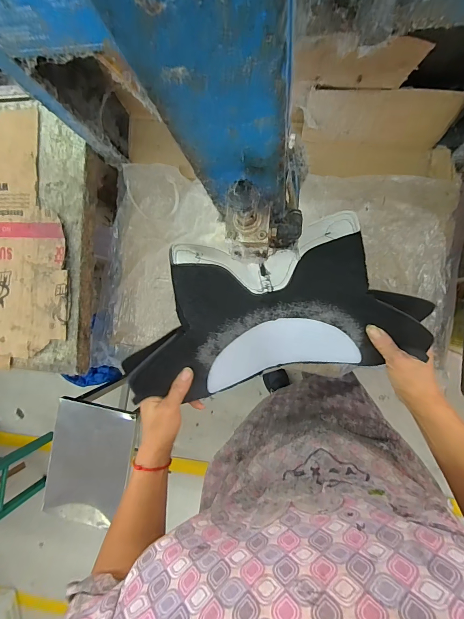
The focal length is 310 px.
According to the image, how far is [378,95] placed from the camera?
48.8 cm

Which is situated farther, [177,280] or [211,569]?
[177,280]

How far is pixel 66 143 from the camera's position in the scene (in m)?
0.590

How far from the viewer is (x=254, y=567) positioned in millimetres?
214

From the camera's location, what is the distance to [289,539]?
0.232 meters

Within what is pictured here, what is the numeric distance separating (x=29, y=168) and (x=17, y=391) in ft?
3.847

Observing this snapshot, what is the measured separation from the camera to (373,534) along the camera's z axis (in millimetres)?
220

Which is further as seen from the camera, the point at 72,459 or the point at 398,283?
the point at 72,459

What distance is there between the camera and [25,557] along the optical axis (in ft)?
4.676

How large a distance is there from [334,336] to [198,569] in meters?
0.308

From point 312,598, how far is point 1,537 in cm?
181.1

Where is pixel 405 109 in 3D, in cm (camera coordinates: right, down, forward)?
(27.8, -32.0, 50.4)

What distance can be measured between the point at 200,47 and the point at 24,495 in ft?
5.436

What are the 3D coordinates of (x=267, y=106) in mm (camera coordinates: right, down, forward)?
(15, -88, 136)

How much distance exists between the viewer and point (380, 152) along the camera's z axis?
0.589 metres

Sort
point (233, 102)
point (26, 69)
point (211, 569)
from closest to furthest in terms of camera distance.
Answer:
1. point (233, 102)
2. point (211, 569)
3. point (26, 69)

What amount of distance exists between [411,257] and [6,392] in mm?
1627

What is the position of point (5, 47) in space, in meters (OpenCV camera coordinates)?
(-0.260, -0.301, 0.362)

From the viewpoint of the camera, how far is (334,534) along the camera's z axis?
0.228m

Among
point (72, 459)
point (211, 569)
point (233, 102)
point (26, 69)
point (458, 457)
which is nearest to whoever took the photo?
point (233, 102)

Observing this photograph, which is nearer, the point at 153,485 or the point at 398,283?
the point at 153,485

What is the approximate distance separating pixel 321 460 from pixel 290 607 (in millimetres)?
184

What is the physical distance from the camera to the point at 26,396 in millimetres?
1421
